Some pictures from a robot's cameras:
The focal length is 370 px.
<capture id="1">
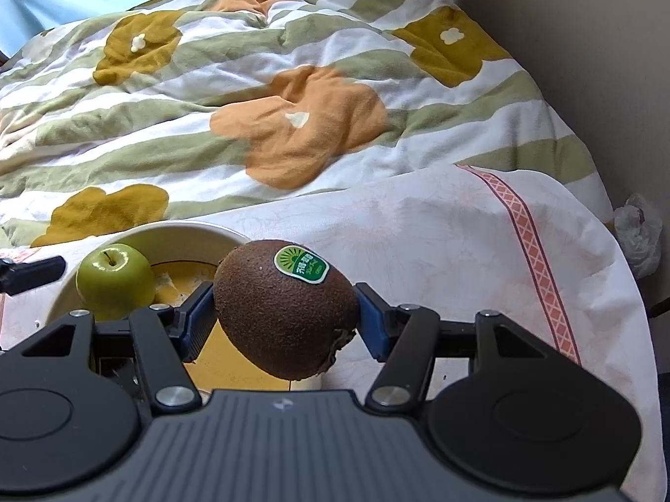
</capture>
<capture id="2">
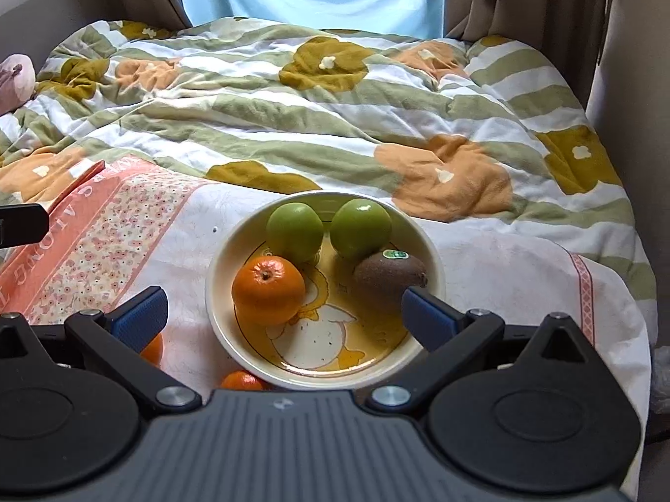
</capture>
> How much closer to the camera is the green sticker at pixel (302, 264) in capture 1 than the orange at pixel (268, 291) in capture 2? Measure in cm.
15.5 cm
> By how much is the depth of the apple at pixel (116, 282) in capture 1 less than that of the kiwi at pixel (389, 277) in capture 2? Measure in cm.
7.1 cm
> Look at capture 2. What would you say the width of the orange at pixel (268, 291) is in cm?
5.8 cm
